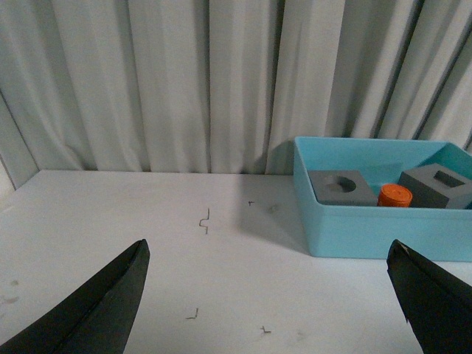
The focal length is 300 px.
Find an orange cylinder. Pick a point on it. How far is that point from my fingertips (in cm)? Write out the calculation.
Where the fingertips would meet: pixel (261, 243), depth ≈ 10.2 cm
Orange cylinder: pixel (396, 195), depth ≈ 45.0 cm
Ahead = object depth − fingertip depth = 45.0 − 10.2 = 34.8 cm
Right of the fingertips ≈ 23.8 cm
Down from the fingertips ≈ 0.0 cm
Distance = √(ahead² + right² + down²) = √(34.8² + 23.8² + 0.0²) = 42.2 cm
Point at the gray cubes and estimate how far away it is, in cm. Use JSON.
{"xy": [340, 187], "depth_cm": 48.9}
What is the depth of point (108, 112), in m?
0.56
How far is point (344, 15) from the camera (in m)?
0.48
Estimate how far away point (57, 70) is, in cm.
53.5
